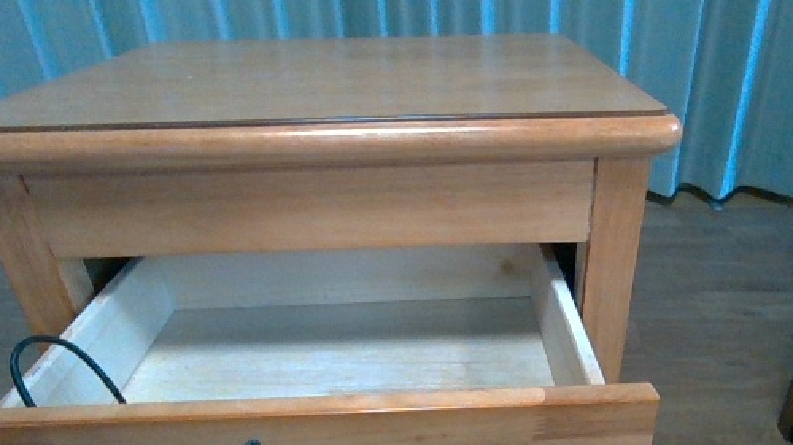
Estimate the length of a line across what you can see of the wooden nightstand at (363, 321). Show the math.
Real size ≈ 44.3 cm
Edge pixels: (32, 328), (627, 316)
Size in pixels = √((627 - 32)² + (328 - 316)²) = 595 px
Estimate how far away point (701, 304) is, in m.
1.185
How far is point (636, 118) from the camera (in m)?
0.399
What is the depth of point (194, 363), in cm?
51.3
